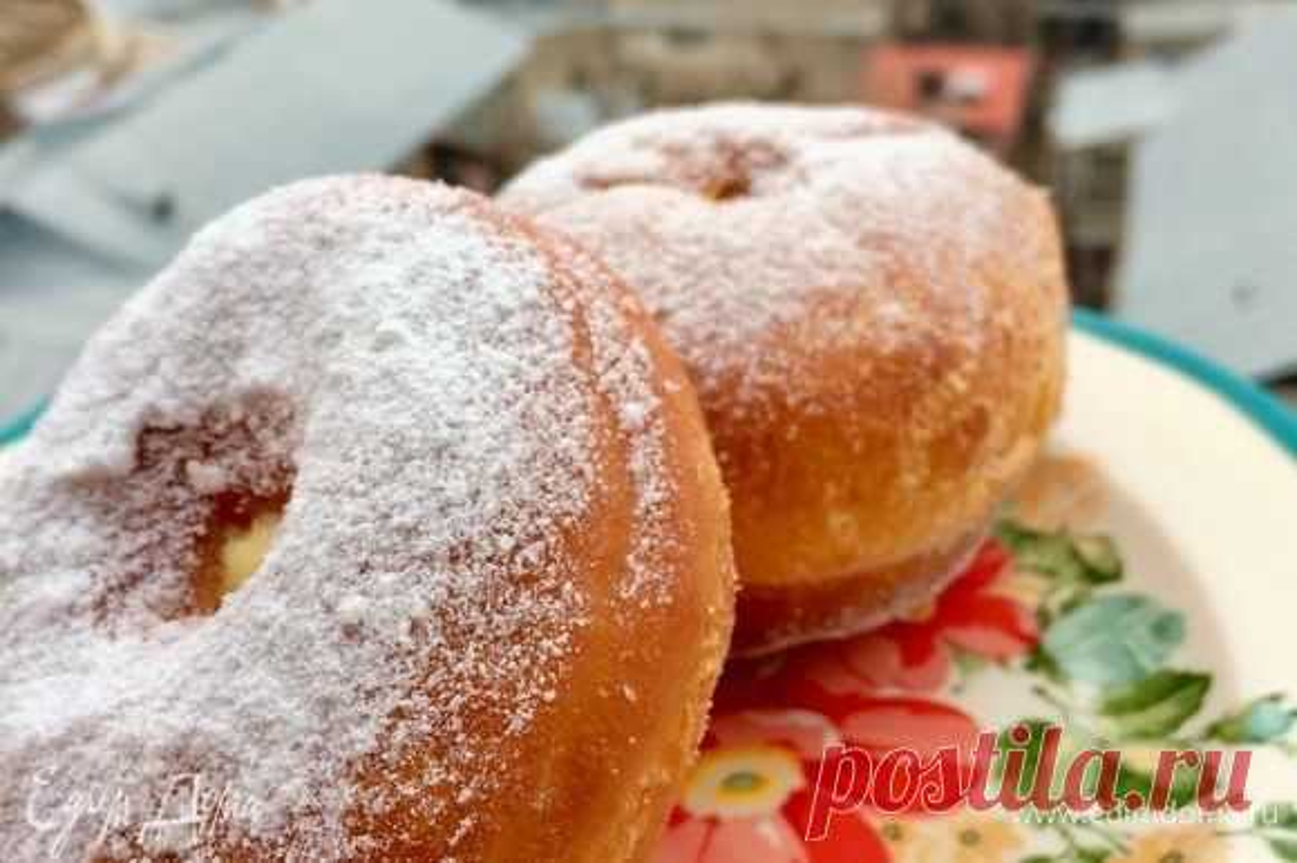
I want to know how far the golden brown donut located at (832, 334) is from the camera. Answer in meters. Just the number.
=> 0.304
Determine whether the golden brown donut located at (832, 334) is narrower than 0.19 metres. Return a boolean.
=> true
